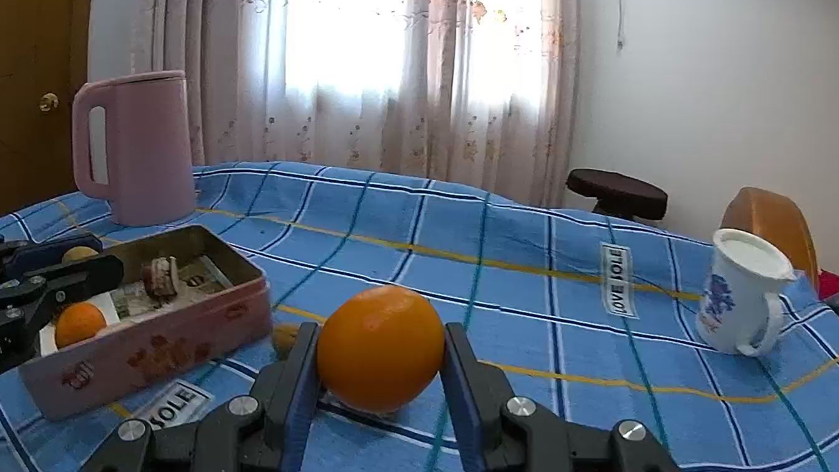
Prompt: Grasp planning: width of the orange @ (382, 340)?
Response: roughly 38mm

Prompt: What depth does the camera see the orange @ (382, 340) at?
Response: Maybe 99mm.

